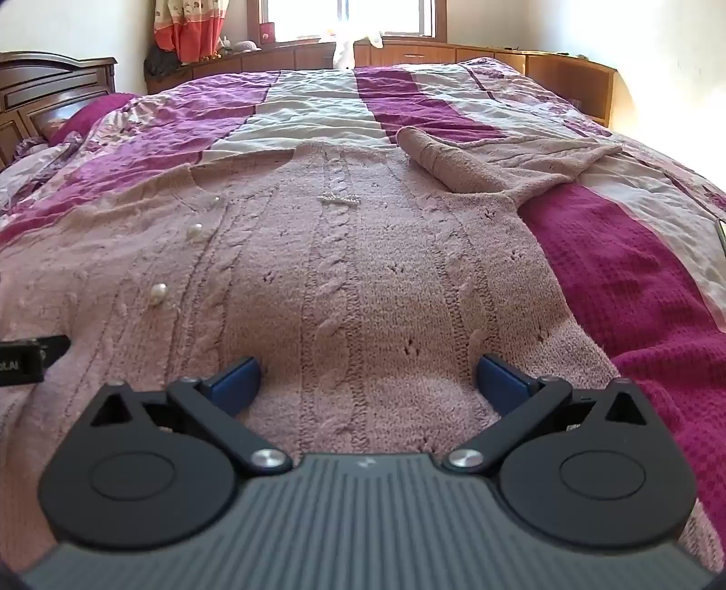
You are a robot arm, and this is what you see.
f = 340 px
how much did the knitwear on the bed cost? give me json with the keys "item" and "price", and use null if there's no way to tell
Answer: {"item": "knitwear", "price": null}
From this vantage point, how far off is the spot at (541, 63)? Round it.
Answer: 66 inches
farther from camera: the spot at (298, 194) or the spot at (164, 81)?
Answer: The spot at (164, 81)
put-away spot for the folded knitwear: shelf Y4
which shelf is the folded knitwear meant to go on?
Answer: it's meant to go on shelf Y4.
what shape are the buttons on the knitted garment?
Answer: round, like pearls
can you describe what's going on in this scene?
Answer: a pinkish knitted cardigan is spread out on a bed with a purple and white striped cover, and a gripper is reaching over it from the bottom of the view. behind the bed there's a bright window with a wooden ledge or cabinet running beneath it.
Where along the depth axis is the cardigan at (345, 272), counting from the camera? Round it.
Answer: 7 inches
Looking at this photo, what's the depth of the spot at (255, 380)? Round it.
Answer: 5 inches
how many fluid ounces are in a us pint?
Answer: 16 fluid ounces
